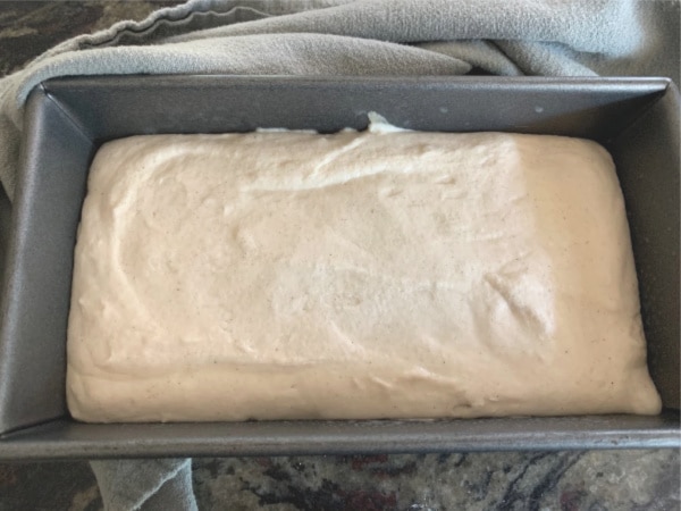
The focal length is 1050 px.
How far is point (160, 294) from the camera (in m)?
0.392
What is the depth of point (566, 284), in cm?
39.3
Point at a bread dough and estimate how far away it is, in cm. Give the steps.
Position in the image: (353, 281)
Edges: (76, 281), (635, 281)
Apparent size = 635 - 76 = 559 px
Physical size: about 21.0 cm
Distance = focal length * physical size / apparent size = 1050 * 21.0 / 559 = 39.4 cm
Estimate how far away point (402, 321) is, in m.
0.388
